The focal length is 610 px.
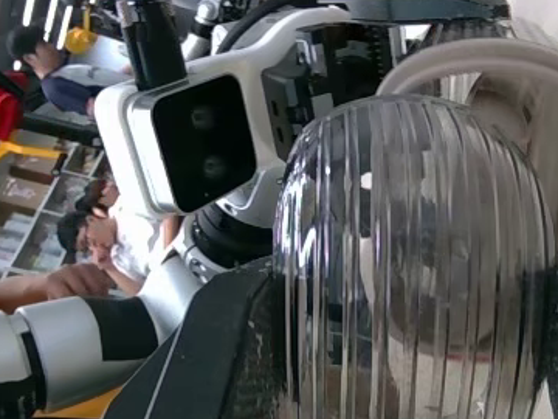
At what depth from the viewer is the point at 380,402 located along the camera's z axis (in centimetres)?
8.7

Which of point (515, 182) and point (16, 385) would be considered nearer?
point (515, 182)

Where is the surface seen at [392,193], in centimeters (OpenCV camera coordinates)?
(1.6, -0.2, 8.6)

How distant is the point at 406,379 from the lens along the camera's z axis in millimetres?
86

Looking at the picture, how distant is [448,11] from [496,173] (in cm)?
7.6

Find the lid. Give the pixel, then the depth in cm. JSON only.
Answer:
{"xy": [408, 306], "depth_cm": 8.4}

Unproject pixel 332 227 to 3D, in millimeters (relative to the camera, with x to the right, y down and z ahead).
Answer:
(8, 3, 87)

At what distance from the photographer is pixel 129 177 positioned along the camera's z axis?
8.28 inches

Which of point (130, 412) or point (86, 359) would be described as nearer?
point (130, 412)

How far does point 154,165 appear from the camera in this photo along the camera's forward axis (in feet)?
0.653

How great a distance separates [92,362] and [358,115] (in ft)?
1.067

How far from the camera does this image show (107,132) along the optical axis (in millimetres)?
207

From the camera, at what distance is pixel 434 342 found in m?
0.084

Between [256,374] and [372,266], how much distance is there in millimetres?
22

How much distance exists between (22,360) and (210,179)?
222 mm

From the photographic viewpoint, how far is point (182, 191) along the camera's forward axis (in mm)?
203

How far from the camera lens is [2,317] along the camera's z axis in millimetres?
385

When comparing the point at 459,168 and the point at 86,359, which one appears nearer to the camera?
the point at 459,168
